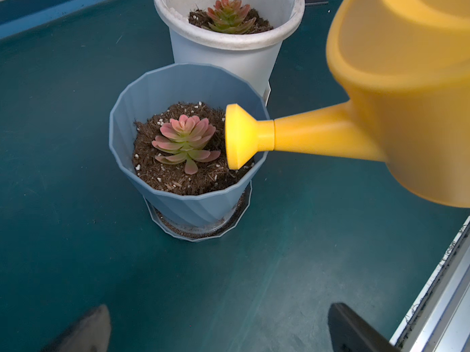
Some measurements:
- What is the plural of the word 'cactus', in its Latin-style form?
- Cacti
- Please tell me if, in the camera image, the end effector must shift up or down to be aimed at the white pot at column 215, row 58.
- Up.
- Figure out the three-component gripper-frame offset to the pink-green succulent at column 185, row 140. Give it in inches.
- Left 1.2 in / up 0.8 in / forward 5.5 in.
- What's the depth to the white pot at column 215, row 58, in inches?
- Approx. 9.1 in.
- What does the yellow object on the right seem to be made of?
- It seems to be made of smooth plastic.
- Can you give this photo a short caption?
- Watering a potted succulent
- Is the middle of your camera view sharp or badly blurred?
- Fairly sharp
